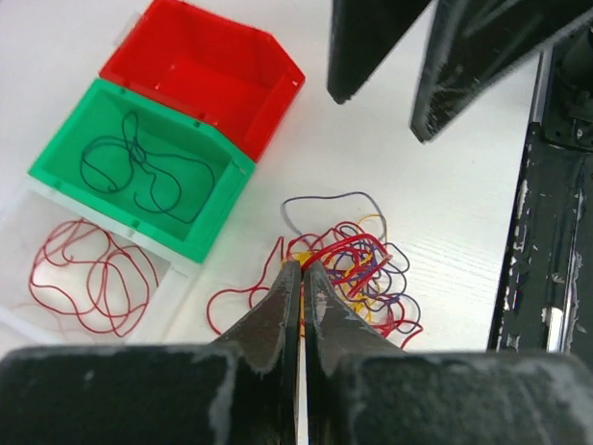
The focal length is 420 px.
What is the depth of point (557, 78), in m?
0.488
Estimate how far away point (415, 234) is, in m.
0.450
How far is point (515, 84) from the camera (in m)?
0.501
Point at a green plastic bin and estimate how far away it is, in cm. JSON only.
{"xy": [141, 161], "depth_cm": 47.7}
